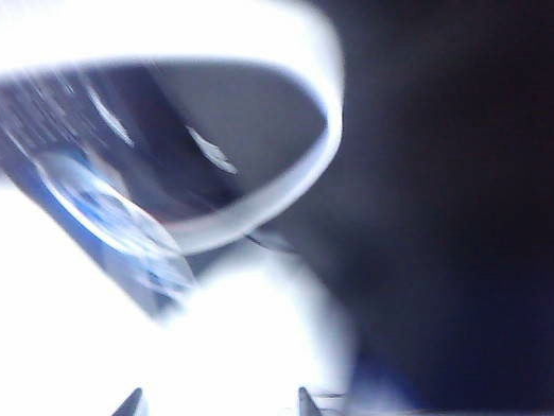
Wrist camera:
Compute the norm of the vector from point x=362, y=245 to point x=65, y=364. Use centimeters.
26.0 centimeters

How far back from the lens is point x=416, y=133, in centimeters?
28.8 centimeters

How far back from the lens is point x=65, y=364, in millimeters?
395 millimeters

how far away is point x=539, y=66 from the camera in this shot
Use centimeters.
23.5 centimeters

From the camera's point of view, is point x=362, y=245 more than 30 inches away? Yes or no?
no

